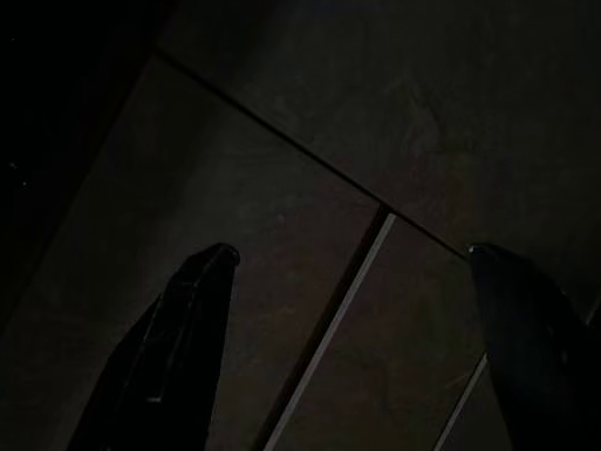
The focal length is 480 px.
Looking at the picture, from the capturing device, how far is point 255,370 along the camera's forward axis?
34.6cm

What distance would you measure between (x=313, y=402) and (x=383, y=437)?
106 mm

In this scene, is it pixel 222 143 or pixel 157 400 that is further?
pixel 222 143

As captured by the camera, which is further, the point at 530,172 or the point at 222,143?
the point at 530,172

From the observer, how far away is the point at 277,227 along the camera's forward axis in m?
0.312

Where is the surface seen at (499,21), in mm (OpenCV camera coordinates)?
(145, -148, 340)

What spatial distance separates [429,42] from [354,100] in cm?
6.8

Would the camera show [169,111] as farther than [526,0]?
No

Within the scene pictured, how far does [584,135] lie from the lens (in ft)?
1.503

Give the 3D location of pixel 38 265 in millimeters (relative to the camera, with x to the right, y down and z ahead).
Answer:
(-132, 20, 248)

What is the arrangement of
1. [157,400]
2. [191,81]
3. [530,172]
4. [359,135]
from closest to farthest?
1. [157,400]
2. [191,81]
3. [359,135]
4. [530,172]

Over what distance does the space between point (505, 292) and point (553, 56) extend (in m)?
0.375

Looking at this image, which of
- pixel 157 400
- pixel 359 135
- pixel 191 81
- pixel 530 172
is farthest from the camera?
pixel 530 172

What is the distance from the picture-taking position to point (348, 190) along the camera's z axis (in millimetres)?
328

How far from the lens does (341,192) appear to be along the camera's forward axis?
32.6 cm

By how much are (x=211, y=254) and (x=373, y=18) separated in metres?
0.238

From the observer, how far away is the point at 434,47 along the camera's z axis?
317 mm

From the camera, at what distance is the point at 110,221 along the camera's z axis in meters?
0.260

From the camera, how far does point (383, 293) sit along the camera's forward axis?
376mm

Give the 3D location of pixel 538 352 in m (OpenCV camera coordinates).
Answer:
(0.039, 0.021, 0.079)

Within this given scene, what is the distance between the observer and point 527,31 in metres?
0.360

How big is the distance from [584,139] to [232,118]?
37.1 centimetres

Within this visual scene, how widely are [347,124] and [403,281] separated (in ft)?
0.469
